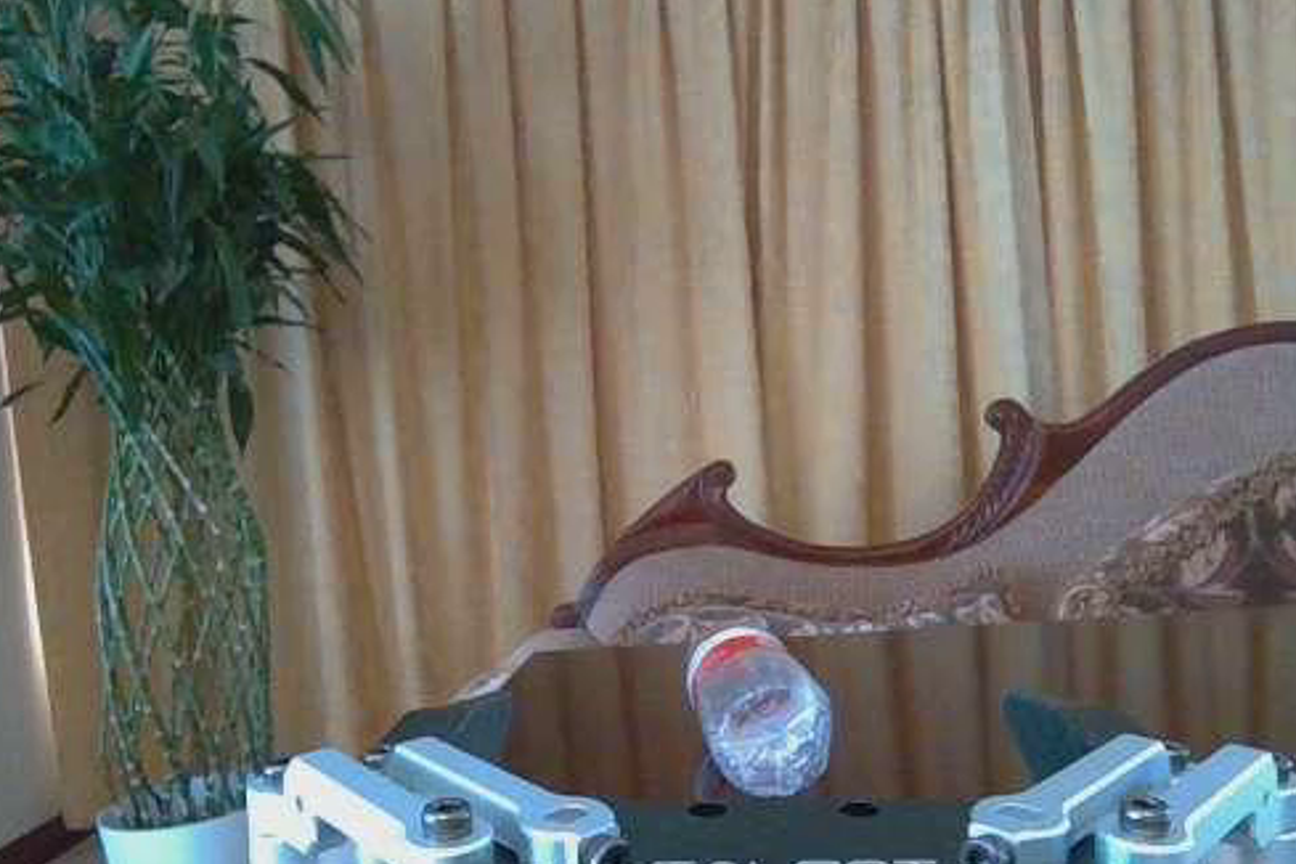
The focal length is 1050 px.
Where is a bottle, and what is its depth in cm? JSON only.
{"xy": [761, 716], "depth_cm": 50.9}
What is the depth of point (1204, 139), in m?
2.483
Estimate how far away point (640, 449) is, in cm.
258.0
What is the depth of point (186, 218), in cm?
184.1
